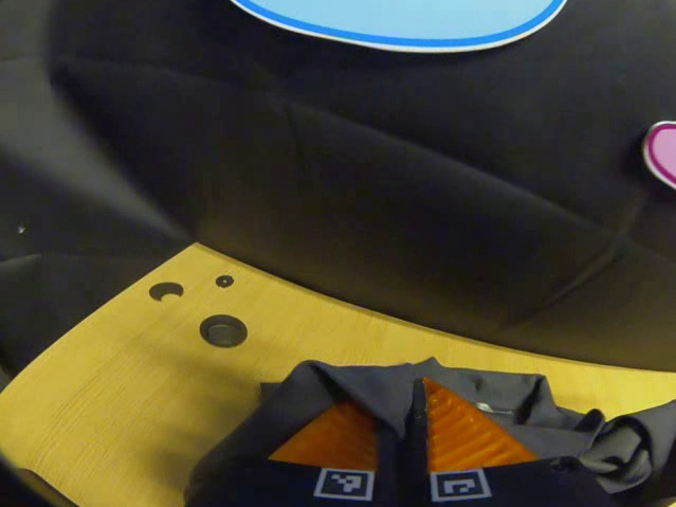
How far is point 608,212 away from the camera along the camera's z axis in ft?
0.702

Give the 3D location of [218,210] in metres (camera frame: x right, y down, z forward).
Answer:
(-0.148, -0.057, 0.394)

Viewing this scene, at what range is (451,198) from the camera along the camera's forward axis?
0.265 m

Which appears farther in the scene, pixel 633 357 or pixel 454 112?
pixel 633 357

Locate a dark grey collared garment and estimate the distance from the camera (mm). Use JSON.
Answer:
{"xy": [511, 413], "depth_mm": 309}

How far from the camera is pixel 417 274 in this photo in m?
0.350

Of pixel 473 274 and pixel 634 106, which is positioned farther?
pixel 473 274

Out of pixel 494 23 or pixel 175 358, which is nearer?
pixel 494 23

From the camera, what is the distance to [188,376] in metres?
0.304

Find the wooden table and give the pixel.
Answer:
[110, 392]

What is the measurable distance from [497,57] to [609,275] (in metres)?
0.258

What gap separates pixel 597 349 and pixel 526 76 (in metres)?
0.410

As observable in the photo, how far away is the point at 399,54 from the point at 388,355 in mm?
353

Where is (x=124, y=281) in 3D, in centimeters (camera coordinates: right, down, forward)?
(-37.1, 5.9, 49.8)

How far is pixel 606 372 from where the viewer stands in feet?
1.202

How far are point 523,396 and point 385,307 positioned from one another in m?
0.213

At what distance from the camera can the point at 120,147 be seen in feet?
1.219

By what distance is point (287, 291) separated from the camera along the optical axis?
1.454 feet

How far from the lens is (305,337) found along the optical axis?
1.284ft
